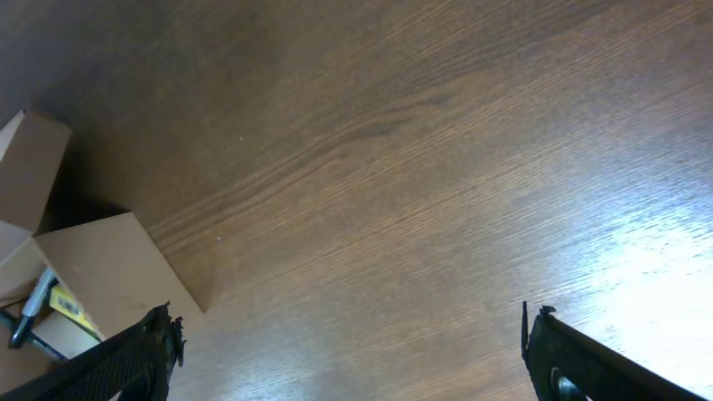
Now find how far pixel (109, 332) is from pixel (41, 55). (in centimetres)
about 29.5 cm
Pixel (613, 203) or pixel (555, 372), which one's closer?
pixel (555, 372)
Pixel (555, 372) and pixel (210, 28): distance? (in centimetres)
about 36.0 cm
As seen in the photo, which lies farther from the camera: pixel (109, 332) or pixel (569, 383)?
pixel (109, 332)
Find out if pixel (118, 66) is farther than 80 cm from the camera
Reply YES or NO.
NO
